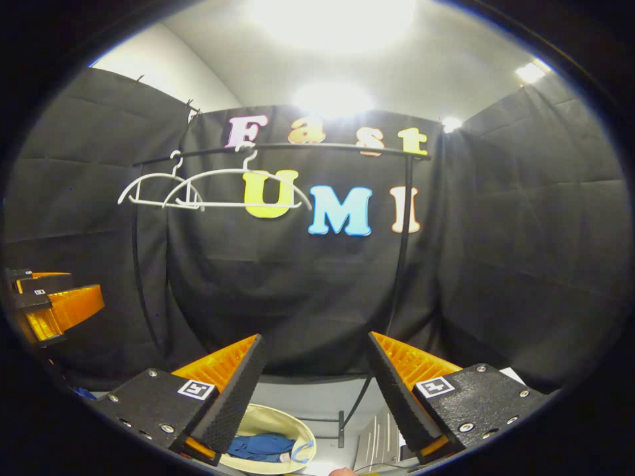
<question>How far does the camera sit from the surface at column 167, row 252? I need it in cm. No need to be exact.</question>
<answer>106 cm</answer>
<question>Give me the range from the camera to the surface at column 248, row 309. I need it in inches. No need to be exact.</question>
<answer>42 in</answer>
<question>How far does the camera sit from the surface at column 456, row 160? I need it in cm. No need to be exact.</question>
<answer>95 cm</answer>
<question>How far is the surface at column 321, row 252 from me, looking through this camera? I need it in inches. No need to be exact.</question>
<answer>43 in</answer>
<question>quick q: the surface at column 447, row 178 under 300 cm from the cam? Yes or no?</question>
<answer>yes</answer>
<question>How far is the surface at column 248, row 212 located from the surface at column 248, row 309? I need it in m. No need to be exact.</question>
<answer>0.61 m</answer>
